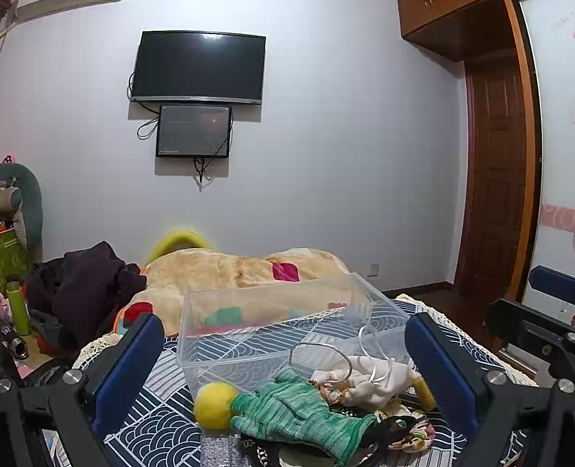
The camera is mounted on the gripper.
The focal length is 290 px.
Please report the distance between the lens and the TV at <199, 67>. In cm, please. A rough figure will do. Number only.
135

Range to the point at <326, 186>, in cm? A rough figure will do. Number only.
179

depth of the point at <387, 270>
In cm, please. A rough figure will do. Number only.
209

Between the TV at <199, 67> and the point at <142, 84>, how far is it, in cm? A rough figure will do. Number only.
32

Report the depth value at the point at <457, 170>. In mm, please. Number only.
2126

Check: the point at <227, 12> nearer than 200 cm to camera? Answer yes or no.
Yes

